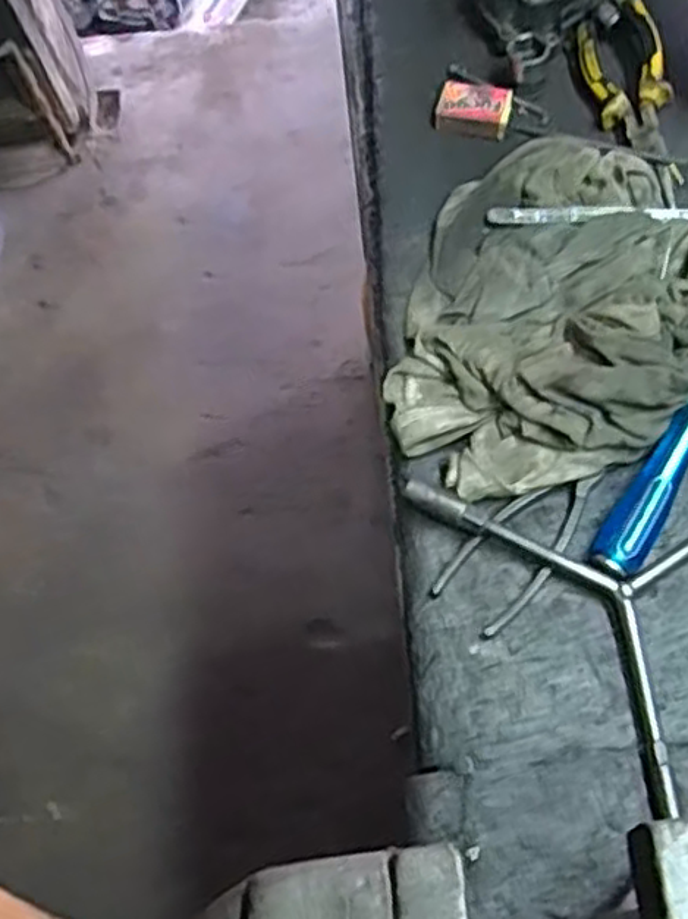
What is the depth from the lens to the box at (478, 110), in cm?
68.2
